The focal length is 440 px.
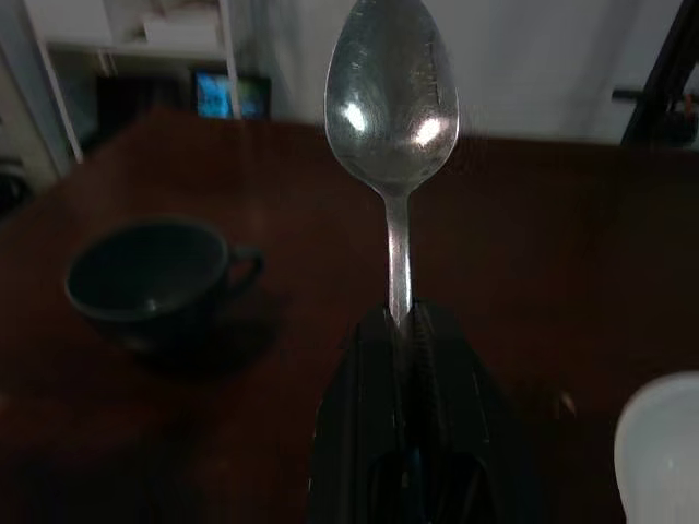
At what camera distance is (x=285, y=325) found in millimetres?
324

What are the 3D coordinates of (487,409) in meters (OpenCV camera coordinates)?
(0.022, 0.023, 0.069)

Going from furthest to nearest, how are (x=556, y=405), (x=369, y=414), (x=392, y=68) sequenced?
1. (x=556, y=405)
2. (x=392, y=68)
3. (x=369, y=414)

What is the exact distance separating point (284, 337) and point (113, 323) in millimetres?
112

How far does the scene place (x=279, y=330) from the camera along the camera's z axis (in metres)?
0.321

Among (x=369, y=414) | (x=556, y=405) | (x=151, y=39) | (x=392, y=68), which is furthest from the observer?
(x=151, y=39)

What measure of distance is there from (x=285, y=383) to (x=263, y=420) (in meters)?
0.028

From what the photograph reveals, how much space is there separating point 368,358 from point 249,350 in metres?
0.244

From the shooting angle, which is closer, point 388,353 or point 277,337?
point 388,353

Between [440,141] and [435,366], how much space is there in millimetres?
70

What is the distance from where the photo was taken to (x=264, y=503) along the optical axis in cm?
23.7

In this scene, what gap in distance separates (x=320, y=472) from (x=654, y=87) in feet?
4.395

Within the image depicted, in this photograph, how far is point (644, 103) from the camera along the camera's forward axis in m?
1.107

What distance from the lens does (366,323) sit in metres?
0.092

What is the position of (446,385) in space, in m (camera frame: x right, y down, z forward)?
(0.016, 0.020, 0.072)

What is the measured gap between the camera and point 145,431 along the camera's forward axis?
26.4cm

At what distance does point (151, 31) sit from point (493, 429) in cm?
138.3

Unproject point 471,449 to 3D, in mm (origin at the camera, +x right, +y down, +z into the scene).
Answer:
(18, 27, 63)

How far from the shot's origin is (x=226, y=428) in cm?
26.6

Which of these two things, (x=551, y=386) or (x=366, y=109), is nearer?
(x=366, y=109)

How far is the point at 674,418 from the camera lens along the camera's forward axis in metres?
0.250

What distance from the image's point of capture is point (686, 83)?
1.055 m

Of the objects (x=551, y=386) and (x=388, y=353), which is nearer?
(x=388, y=353)
